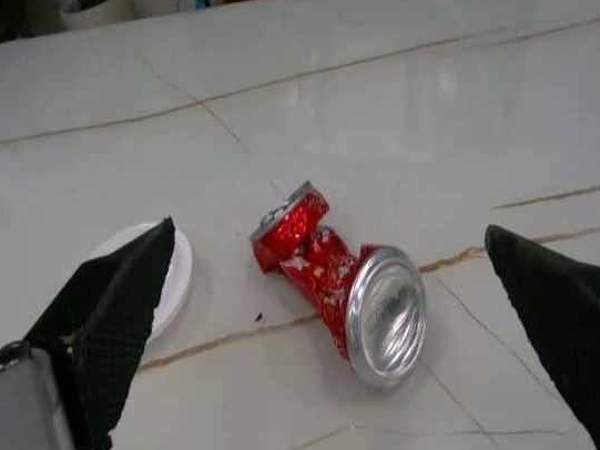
Query: Could you check if the spot at (540, 177) is closer to the camera than 10 cm? (yes/no)
Result: No.
Query: At which pixel can you see the crumpled red metal can, and how far away, in cm?
Result: (338, 279), 22 cm
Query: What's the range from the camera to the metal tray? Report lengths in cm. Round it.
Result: Not found.
Query: Please verify whether the lens is less than 16 cm from the spot at (201, 323). (yes/no)
Result: No.
